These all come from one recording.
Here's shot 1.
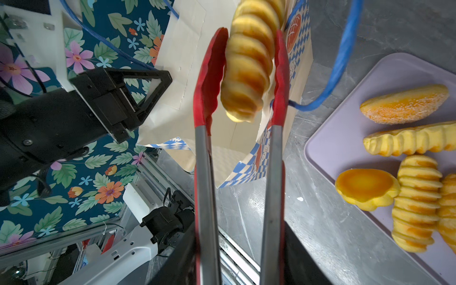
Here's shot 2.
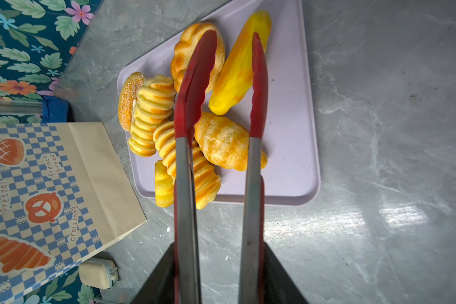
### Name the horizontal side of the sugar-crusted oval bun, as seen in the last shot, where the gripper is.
Right

